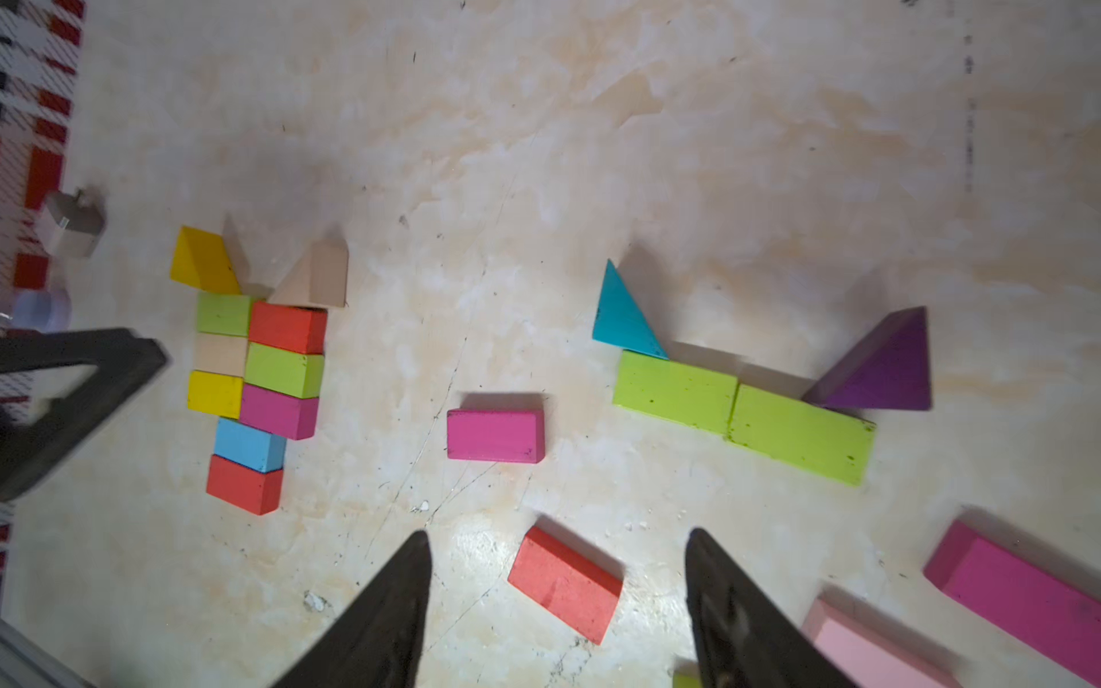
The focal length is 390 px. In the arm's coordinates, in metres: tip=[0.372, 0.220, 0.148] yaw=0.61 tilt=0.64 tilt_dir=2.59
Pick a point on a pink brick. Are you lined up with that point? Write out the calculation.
Pink brick: at (862, 653)
Where the gripper would land, going straight down: (621, 460)
Offset right in the picture ≈ 0.110 m
Offset up in the picture ≈ -0.072 m
Picture right, in the arm's axes = (cos(yaw), sin(yaw)) = (cos(0.61), sin(0.61)) = (0.820, 0.573)
Picture up, in the arm's axes = (-sin(yaw), cos(yaw)) = (-0.573, 0.820)
Move = offset right × picture right + offset up × picture up = 0.110 × (0.820, 0.573) + (-0.072) × (-0.573, 0.820) = (0.131, 0.004) m
New position = tip + move = (0.372, 0.220) + (0.131, 0.004) = (0.503, 0.224) m
Distance to move = √(0.131² + 0.004²) = 0.131 m
Lined up (within 0.02 m)? 0.131 ≥ 0.02, so no
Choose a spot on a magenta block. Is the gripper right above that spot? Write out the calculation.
Magenta block: at (280, 414)
Where the gripper would land, going straight down: (621, 460)
Offset right in the picture ≈ -0.248 m
Offset up in the picture ≈ 0.018 m
Picture right, in the arm's axes = (cos(yaw), sin(yaw)) = (cos(0.61), sin(0.61)) = (0.820, 0.573)
Picture up, in the arm's axes = (-sin(yaw), cos(yaw)) = (-0.573, 0.820)
Move = offset right × picture right + offset up × picture up = -0.248 × (0.820, 0.573) + 0.018 × (-0.573, 0.820) = (-0.214, -0.127) m
New position = tip + move = (0.372, 0.220) + (-0.214, -0.127) = (0.158, 0.093) m
Distance to move = √((-0.214)² + (-0.127)²) = 0.249 m
Lined up (within 0.02 m)? 0.249 ≥ 0.02, so no
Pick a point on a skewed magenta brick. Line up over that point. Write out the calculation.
Skewed magenta brick: at (487, 436)
Where the gripper would land, going straight down: (621, 460)
Offset right in the picture ≈ -0.079 m
Offset up in the picture ≈ 0.011 m
Picture right, in the arm's axes = (cos(yaw), sin(yaw)) = (cos(0.61), sin(0.61)) = (0.820, 0.573)
Picture up, in the arm's axes = (-sin(yaw), cos(yaw)) = (-0.573, 0.820)
Move = offset right × picture right + offset up × picture up = -0.079 × (0.820, 0.573) + 0.011 × (-0.573, 0.820) = (-0.071, -0.036) m
New position = tip + move = (0.372, 0.220) + (-0.071, -0.036) = (0.301, 0.184) m
Distance to move = √((-0.071)² + (-0.036)²) = 0.080 m
Lined up already (within 0.02 m)? 0.080 ≥ 0.02, so no
